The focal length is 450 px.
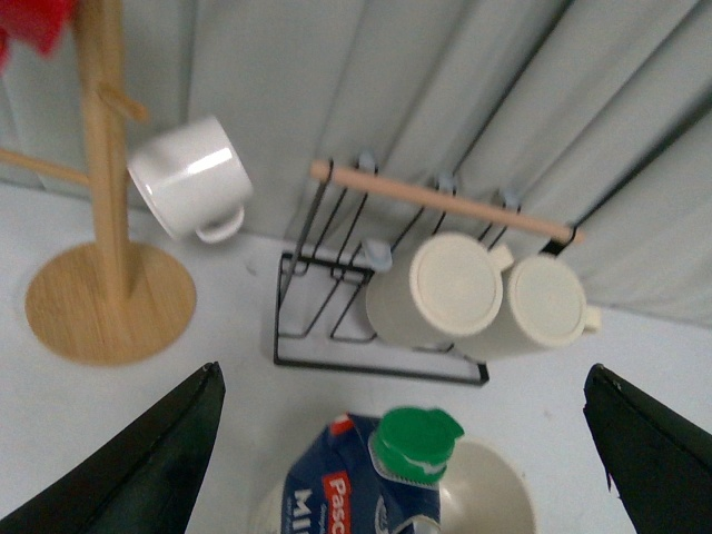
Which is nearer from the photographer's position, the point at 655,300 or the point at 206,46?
the point at 206,46

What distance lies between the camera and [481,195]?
0.422m

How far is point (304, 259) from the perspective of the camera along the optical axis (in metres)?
0.468

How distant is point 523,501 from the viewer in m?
0.310

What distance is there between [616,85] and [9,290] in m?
0.500

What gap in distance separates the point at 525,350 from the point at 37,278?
39.9cm

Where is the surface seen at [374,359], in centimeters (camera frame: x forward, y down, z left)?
(44.1, 8.5, -1.8)

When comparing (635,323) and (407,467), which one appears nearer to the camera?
(407,467)

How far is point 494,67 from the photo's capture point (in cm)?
32.8

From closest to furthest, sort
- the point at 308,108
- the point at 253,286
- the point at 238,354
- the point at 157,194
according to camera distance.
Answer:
the point at 157,194
the point at 308,108
the point at 238,354
the point at 253,286

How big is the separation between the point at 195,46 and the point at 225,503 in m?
0.322

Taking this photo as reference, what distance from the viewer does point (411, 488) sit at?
160 mm

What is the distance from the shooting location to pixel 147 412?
0.080 m

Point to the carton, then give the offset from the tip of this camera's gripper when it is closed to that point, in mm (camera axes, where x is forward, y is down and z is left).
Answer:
(384, 484), offset (61, 56, -2)

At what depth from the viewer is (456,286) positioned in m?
0.314

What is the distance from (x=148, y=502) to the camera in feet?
0.232

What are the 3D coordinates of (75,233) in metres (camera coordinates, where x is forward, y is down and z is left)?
(0.414, -0.039, 0.264)

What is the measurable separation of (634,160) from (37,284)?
0.522 m
